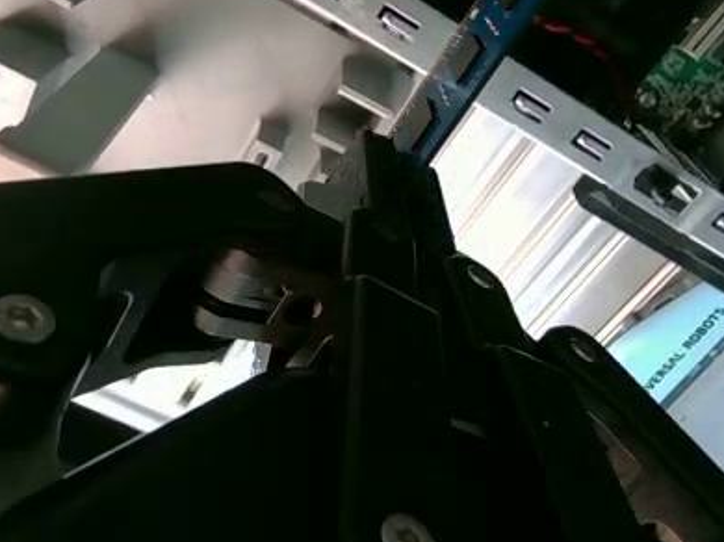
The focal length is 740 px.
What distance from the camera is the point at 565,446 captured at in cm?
9.0

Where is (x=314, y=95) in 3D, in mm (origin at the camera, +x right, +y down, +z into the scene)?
(-24, -90, 372)

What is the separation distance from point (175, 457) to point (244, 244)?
4.1cm

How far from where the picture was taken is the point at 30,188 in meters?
0.093

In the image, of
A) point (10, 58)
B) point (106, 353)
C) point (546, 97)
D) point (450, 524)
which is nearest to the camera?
point (450, 524)

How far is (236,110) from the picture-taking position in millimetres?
376

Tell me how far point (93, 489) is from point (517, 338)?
0.243ft

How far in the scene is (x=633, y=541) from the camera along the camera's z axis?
0.267 feet

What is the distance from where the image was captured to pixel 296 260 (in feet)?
0.368

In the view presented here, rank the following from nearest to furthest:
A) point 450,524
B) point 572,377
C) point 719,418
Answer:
point 450,524
point 572,377
point 719,418

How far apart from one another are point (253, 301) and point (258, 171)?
0.072ft

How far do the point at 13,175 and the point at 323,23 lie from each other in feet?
0.569

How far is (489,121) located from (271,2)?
127 millimetres

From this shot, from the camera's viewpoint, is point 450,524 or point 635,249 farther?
point 635,249

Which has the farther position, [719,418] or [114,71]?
[719,418]

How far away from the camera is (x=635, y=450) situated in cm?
11.1

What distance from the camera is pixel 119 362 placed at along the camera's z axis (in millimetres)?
99

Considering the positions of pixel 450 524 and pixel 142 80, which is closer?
pixel 450 524

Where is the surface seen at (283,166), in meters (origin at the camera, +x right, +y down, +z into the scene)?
(-0.042, -0.056, 0.391)

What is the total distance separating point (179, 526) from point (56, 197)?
0.048m

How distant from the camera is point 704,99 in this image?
14.37 inches

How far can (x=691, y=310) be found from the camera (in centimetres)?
40.7

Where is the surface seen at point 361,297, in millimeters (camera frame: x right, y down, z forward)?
(0, 3, 98)
